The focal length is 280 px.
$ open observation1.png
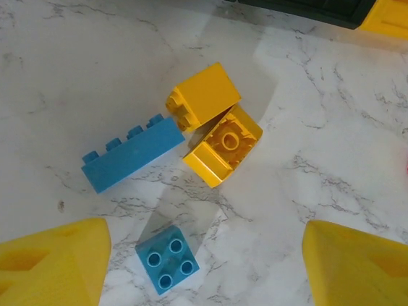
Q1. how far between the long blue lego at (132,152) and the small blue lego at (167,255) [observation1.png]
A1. Approximately 2.8 inches

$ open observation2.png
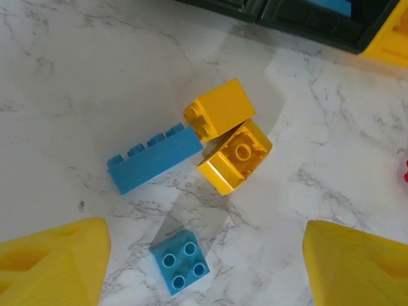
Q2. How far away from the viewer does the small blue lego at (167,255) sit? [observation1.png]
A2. Approximately 7.4 inches

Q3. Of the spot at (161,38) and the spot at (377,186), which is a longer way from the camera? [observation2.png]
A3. The spot at (377,186)

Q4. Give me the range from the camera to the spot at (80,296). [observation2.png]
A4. Approximately 3.0 inches

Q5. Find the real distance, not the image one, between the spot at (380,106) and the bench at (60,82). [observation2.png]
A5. Approximately 12.8 inches

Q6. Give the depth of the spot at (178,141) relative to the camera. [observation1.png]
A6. Approximately 7.3 inches

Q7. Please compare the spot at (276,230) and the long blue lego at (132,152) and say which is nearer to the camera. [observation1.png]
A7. The long blue lego at (132,152)

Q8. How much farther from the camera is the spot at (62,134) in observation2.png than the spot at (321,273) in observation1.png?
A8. 4.5 inches

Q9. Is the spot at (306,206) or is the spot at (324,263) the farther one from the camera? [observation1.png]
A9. The spot at (306,206)

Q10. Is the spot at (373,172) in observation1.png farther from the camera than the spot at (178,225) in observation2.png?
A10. Yes

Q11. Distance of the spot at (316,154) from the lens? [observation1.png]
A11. Approximately 10.1 inches

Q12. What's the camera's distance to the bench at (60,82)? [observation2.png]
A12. Approximately 7.8 inches

